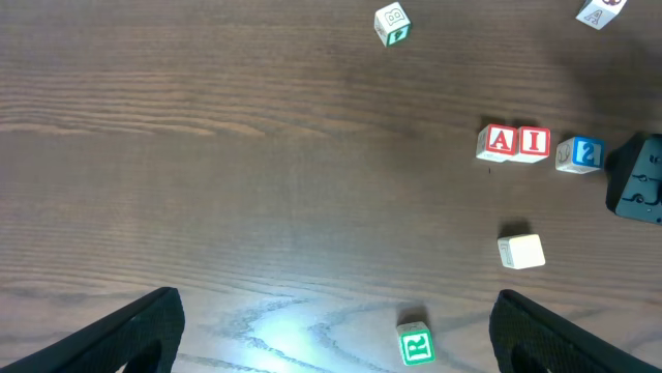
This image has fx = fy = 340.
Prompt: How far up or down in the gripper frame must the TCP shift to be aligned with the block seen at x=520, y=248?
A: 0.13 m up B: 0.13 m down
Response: B

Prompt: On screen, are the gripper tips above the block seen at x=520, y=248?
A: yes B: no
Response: B

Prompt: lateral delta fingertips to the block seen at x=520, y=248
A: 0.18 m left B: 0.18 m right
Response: B

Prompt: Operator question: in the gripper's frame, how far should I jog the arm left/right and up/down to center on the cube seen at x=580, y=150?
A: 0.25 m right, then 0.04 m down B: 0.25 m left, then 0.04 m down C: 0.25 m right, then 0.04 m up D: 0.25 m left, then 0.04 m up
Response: A

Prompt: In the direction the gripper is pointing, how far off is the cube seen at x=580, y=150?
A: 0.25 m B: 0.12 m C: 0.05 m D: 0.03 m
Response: A

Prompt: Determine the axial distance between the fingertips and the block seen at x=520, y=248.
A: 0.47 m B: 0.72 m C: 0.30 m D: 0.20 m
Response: D

